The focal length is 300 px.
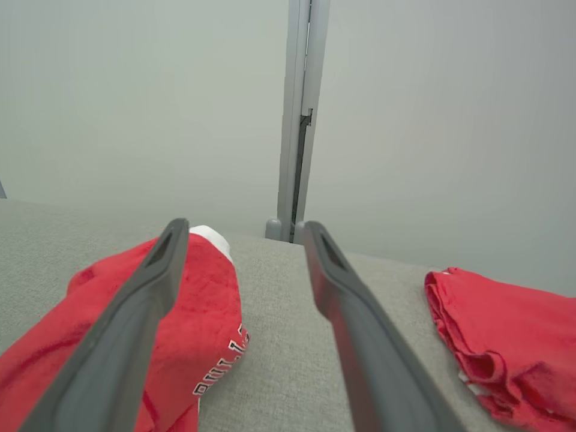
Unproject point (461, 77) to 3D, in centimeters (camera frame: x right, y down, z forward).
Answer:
(28.6, -23.1, 51.7)

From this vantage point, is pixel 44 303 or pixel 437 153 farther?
pixel 437 153

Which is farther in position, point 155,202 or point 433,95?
point 155,202

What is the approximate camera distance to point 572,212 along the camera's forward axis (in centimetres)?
58.3

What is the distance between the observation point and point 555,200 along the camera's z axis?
58.0 centimetres

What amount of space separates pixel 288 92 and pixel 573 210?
57.0cm

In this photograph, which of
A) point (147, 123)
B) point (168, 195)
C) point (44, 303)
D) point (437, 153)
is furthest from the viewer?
point (168, 195)

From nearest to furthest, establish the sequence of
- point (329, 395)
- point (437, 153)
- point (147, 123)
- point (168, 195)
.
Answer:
point (329, 395)
point (437, 153)
point (147, 123)
point (168, 195)

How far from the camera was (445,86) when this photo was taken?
528 mm

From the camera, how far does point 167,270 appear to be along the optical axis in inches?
3.06

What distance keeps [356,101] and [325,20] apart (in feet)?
0.488

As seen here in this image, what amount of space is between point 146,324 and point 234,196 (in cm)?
64.5

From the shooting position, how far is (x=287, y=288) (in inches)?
12.90

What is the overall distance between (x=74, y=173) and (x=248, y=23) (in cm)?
63.8

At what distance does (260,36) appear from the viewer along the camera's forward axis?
53.4cm

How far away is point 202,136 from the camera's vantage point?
2.109ft

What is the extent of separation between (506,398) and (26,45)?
1037 millimetres

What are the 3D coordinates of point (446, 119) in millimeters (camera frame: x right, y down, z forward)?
(278, -171, 551)

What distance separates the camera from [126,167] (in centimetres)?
72.2

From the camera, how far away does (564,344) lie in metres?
0.266

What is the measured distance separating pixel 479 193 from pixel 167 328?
2.056 ft

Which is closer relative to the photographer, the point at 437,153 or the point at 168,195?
the point at 437,153

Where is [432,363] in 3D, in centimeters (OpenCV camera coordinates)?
(12.2, 12.5, 26.3)
